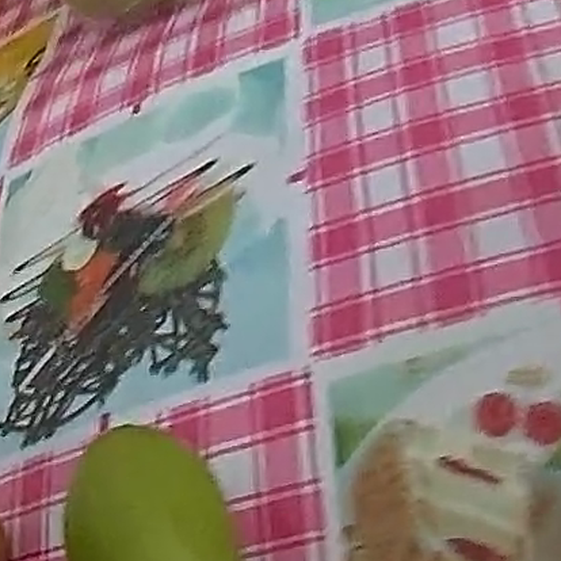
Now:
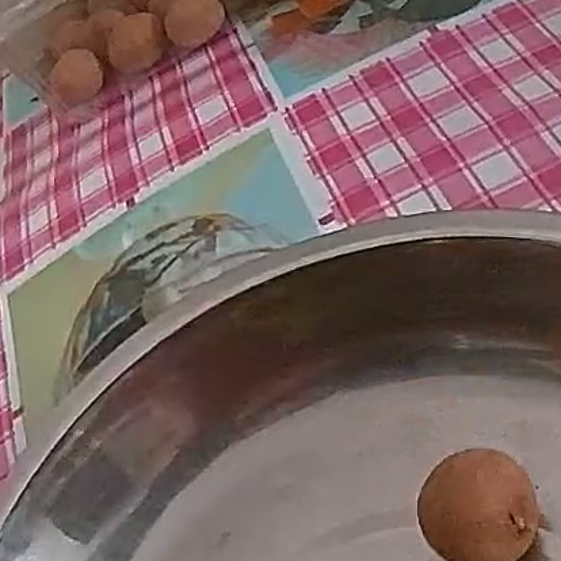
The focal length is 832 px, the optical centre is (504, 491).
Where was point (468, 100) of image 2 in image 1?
out of view
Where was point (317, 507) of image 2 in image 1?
out of view
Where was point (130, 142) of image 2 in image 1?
out of view
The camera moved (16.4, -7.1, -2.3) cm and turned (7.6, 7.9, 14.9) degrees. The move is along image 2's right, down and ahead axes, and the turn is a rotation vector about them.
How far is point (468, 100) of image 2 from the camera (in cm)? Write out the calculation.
Match in image 1: out of view, so can't triangulate
Depth ≈ 24.1 cm
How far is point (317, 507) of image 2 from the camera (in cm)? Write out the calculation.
Match in image 1: out of view, so can't triangulate
Depth ≈ 19.4 cm
